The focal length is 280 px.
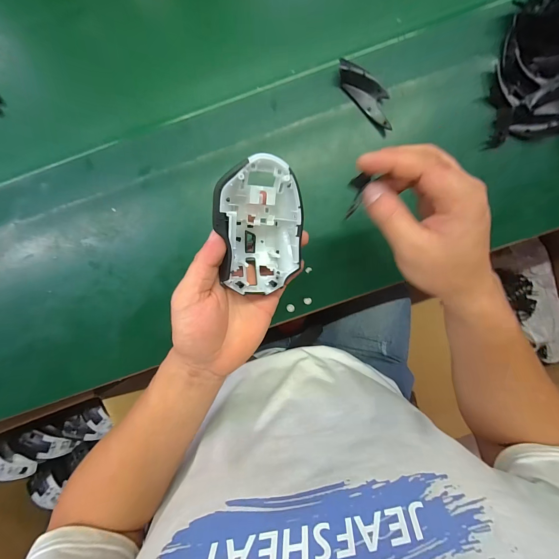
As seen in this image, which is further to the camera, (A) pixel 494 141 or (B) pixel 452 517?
(A) pixel 494 141

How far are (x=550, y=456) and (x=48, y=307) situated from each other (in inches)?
23.85

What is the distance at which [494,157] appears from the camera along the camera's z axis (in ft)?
1.23

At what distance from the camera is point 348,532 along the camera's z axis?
188 millimetres

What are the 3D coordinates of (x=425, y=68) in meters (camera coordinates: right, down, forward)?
(0.188, -0.272, 0.359)

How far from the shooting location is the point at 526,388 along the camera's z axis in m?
0.27

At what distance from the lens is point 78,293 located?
38.8 cm

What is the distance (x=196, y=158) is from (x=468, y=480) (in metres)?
0.43

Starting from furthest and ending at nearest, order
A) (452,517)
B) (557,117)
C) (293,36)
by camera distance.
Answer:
(293,36)
(557,117)
(452,517)

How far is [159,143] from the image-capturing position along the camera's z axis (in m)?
0.36

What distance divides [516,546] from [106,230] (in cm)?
49.2

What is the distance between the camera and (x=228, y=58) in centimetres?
72.3

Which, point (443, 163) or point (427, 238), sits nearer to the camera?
point (443, 163)

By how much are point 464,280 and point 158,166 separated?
0.37 m

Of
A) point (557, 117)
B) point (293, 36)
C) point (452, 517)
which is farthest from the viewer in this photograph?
point (293, 36)

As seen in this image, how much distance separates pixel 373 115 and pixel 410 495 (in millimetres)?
399

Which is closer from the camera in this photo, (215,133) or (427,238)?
(427,238)

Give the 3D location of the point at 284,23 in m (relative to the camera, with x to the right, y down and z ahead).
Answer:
(0.013, -0.636, 0.696)

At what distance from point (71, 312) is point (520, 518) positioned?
51.2 centimetres

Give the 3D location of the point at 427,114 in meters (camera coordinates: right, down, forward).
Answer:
(0.192, -0.214, 0.363)

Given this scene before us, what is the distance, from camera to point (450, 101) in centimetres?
35.9

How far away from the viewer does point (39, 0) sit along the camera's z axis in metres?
0.50

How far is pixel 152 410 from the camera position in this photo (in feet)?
0.90
